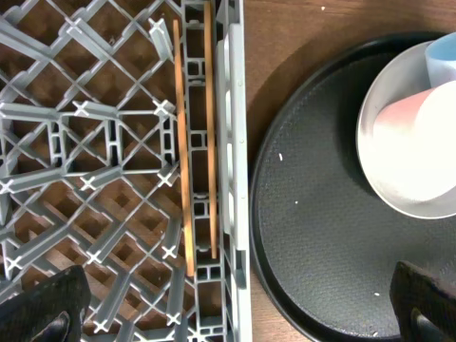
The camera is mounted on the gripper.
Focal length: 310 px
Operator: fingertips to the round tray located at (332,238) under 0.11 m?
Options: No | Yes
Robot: No
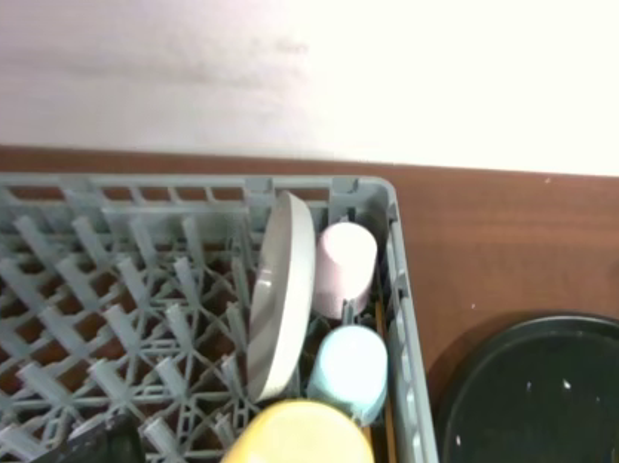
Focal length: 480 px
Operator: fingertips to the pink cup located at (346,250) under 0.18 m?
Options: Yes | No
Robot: No
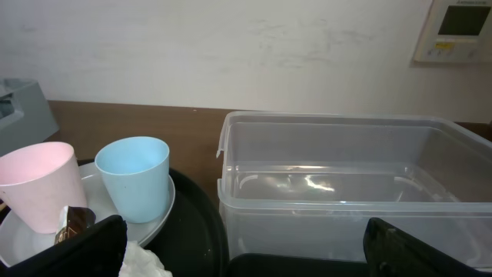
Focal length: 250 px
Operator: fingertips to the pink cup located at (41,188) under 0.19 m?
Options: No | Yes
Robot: No
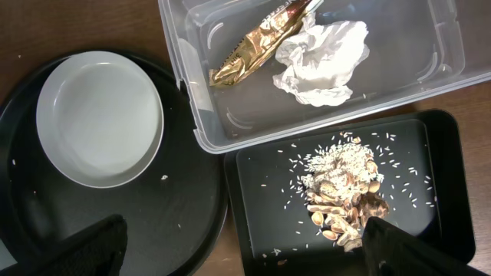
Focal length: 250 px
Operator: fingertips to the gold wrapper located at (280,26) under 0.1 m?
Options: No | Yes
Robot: No
